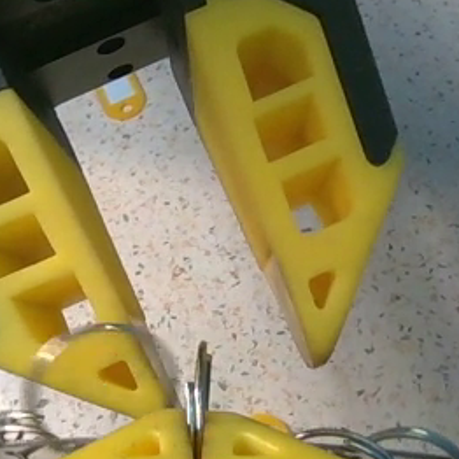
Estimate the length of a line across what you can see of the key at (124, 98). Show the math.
Actual span ≈ 2.3 cm
Edges: (104, 109), (143, 89)
Apparent span = sqrt((143 - 104)^2 + (109 - 89)^2) = 44 px
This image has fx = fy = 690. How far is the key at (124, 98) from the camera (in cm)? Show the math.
Distance from the camera = focal length * actual span / apparent span = 690 * 2.3 / 44 = 36.1 cm
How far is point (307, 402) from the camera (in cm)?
25.9
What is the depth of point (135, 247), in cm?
30.7
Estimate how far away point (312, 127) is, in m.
0.115
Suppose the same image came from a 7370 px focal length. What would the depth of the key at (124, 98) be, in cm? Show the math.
Distance from the camera = focal length * actual span / apparent span = 7370 * 2.3 / 44 = 385.2 cm
